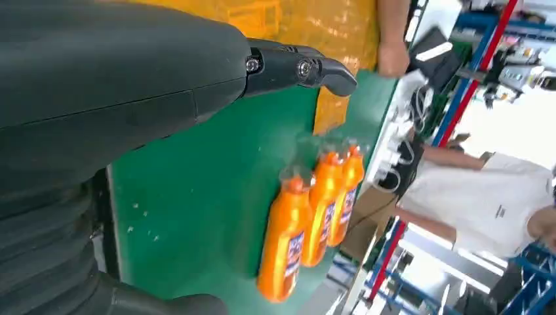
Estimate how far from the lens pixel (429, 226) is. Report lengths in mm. 1343 mm
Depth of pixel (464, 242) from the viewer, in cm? 128 cm
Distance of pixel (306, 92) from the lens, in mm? 461 mm
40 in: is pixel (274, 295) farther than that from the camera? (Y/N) N
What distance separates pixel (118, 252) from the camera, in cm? 27 cm
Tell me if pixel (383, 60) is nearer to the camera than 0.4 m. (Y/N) N
